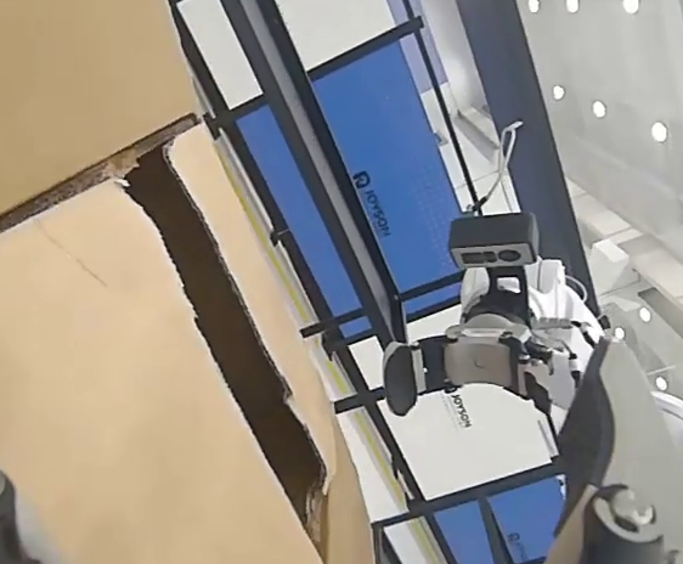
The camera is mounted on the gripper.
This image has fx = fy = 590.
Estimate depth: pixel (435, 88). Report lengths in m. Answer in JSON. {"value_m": 2.96}
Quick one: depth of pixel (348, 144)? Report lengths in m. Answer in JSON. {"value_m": 3.05}
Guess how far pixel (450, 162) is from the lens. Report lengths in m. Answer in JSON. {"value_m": 3.15}
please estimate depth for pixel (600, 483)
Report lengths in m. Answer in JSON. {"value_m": 0.09}
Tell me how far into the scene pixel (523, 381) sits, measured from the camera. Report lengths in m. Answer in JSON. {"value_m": 0.47}
